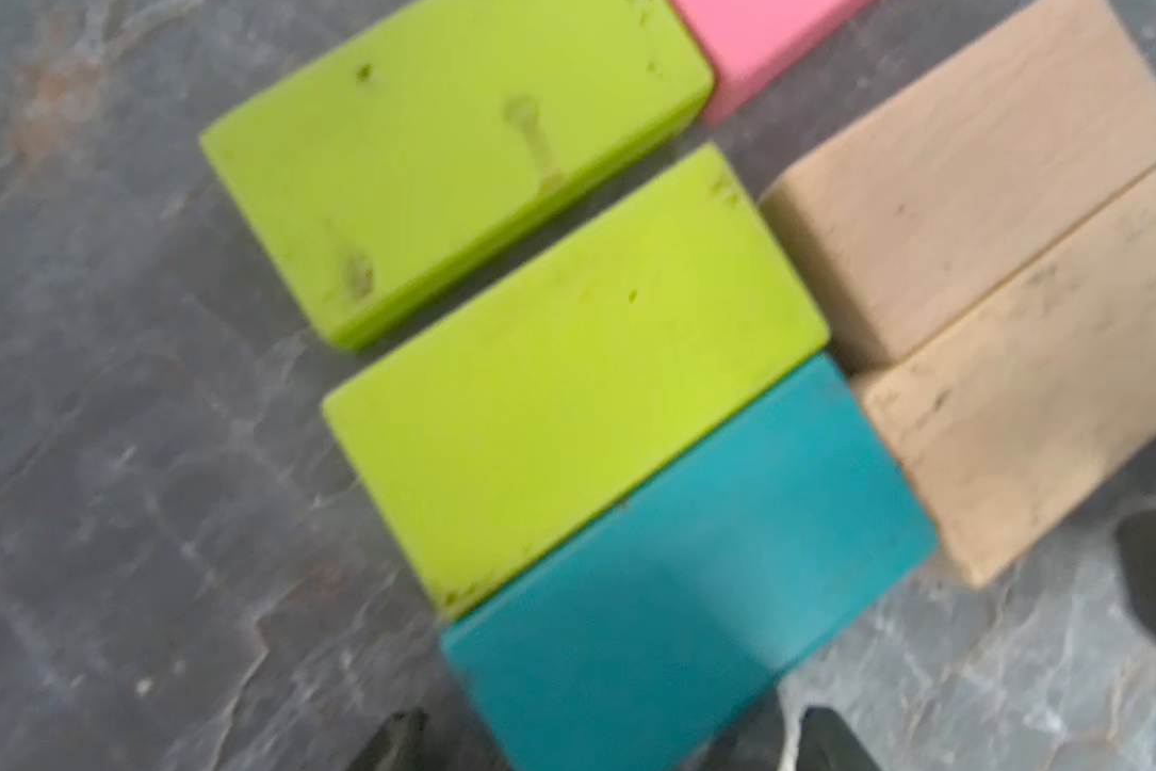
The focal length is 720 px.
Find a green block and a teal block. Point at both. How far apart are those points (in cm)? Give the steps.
Green block: pixel (477, 111), depth ≈ 9.2 cm
Teal block: pixel (654, 623), depth ≈ 8.9 cm
Offset across the image ≈ 6.5 cm
Depth offset = 9.2 - 8.9 = 0.3 cm
Straight-line distance = sqrt(offset across the image^2 + depth offset^2) = sqrt(6.5^2 + 0.3^2) = 6.5 cm
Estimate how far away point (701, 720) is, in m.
0.088
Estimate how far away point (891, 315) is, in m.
0.098
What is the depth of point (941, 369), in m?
0.098
